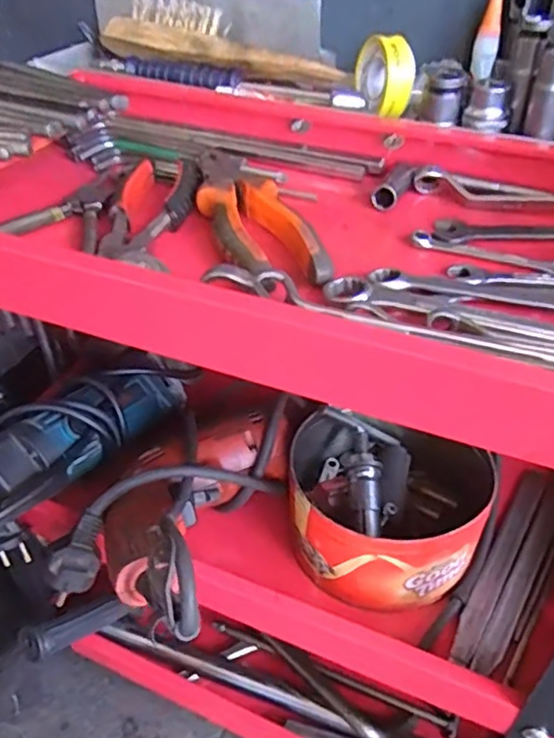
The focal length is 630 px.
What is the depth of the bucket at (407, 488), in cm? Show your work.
Edges: (288, 500), (495, 500)
Real size parallel to the image plane ≈ 16.1 cm
Size in the image = 495 - 288 = 207 px
Depth = focal length * real size / size in the image = 630 * 16.1 / 207 = 49.0 cm
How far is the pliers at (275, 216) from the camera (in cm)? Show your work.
Edges: (222, 152), (315, 286)
Real size parallel to the image plane ≈ 10.3 cm
Size in the image = sqrt((315 - 222)^2 + (286 - 152)^2) = 163 px
Depth = focal length * real size / size in the image = 630 * 10.3 / 163 = 39.8 cm
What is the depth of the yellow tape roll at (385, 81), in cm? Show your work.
Edges: (385, 34), (385, 117)
Real size parallel to the image plane ≈ 6.0 cm
Size in the image = 117 - 34 = 83 px
Depth = focal length * real size / size in the image = 630 * 6.0 / 83 = 45.5 cm
